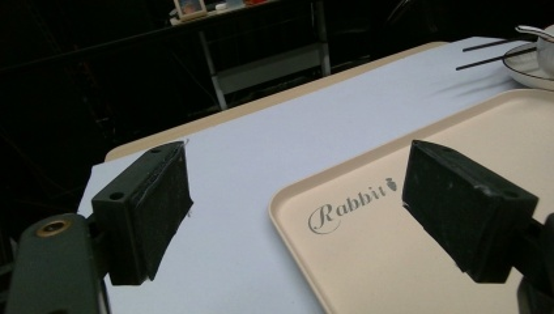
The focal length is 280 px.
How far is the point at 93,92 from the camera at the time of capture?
1.486m

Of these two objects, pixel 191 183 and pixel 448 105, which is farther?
pixel 448 105

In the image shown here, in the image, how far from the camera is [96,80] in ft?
4.855

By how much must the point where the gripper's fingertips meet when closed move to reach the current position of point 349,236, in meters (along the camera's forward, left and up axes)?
(0.123, -0.051, -0.060)

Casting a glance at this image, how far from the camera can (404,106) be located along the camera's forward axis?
407mm

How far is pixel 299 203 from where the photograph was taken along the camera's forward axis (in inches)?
10.98

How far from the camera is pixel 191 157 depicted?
0.394 metres

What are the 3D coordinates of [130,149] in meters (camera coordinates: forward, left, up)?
(0.571, 0.295, 0.013)

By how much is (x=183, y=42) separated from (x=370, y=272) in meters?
1.731

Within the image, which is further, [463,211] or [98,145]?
[98,145]

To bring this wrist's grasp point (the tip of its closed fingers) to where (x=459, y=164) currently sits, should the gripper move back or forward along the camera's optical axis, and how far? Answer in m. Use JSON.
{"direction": "back", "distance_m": 0.028}

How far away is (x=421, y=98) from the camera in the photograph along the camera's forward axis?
0.418 m

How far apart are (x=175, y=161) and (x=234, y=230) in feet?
0.620

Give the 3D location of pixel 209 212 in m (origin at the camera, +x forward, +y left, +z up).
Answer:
(0.295, 0.069, -0.058)

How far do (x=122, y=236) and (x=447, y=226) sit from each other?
0.297 ft

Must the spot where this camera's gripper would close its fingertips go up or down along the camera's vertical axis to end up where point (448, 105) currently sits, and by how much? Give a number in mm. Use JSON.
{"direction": "up", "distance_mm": 77}

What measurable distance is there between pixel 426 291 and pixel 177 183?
183mm

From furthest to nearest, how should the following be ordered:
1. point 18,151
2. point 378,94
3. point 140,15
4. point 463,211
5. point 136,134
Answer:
1. point 136,134
2. point 140,15
3. point 18,151
4. point 378,94
5. point 463,211

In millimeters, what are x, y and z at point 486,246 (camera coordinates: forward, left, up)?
(72, -54, -23)

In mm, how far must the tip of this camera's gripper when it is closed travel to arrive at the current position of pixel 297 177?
206

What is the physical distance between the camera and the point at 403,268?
0.668 feet

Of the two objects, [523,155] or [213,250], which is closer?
[213,250]

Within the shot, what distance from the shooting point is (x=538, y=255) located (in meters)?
0.064

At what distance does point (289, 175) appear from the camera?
321 millimetres

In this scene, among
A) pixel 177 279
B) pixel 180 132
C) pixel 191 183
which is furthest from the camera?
pixel 180 132

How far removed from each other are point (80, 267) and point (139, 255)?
0.019 meters

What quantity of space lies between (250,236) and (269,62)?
1505 mm
